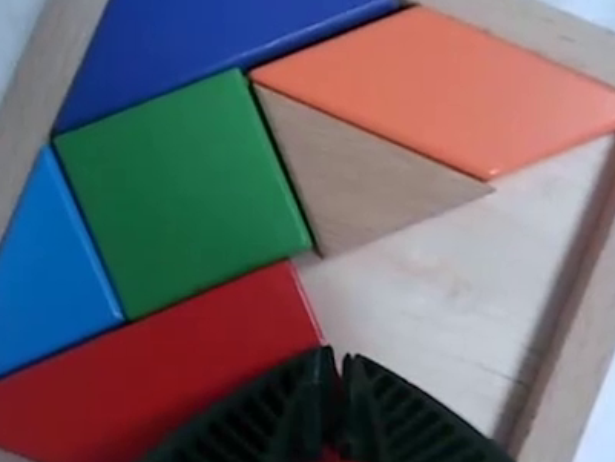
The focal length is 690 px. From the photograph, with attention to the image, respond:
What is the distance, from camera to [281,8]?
0.472ft

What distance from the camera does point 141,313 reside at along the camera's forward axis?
5.49 inches

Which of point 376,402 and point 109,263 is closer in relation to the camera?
point 376,402

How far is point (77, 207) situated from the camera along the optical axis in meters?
0.142

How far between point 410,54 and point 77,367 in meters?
0.091

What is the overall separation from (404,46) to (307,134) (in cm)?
2.7

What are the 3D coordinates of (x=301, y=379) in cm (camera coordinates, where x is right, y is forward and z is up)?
(-0.1, 11.9, -2.6)

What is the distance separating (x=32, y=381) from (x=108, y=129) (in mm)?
51

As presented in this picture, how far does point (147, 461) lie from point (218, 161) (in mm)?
62

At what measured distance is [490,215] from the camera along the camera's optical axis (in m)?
0.143

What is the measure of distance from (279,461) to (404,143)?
6.9 centimetres

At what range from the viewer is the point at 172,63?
0.143 meters

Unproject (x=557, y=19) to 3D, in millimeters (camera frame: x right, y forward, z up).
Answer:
(51, 140, 43)

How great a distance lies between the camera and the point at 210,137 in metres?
0.141

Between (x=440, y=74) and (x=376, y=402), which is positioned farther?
(x=440, y=74)

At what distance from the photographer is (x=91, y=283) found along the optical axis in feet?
0.460

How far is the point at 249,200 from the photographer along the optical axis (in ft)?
0.461

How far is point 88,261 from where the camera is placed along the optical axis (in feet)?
0.461

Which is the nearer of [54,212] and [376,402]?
[376,402]

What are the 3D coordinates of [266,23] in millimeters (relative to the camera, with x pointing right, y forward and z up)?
(-8, 144, 42)
